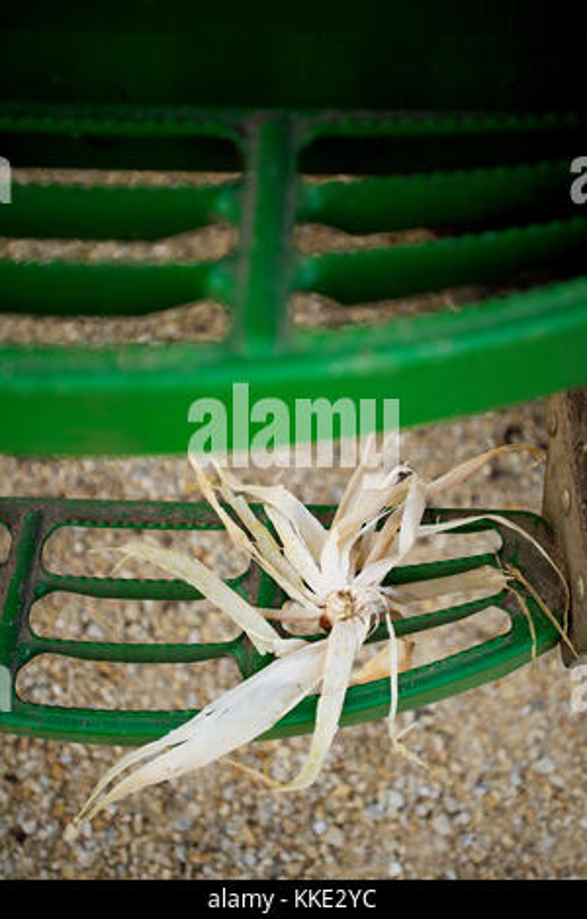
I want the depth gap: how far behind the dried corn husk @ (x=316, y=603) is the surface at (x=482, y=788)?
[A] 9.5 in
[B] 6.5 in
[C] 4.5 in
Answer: [B] 6.5 in
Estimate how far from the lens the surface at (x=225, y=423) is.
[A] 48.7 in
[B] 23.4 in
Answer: [B] 23.4 in
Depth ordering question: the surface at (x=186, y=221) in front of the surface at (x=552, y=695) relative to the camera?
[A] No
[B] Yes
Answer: [B] Yes
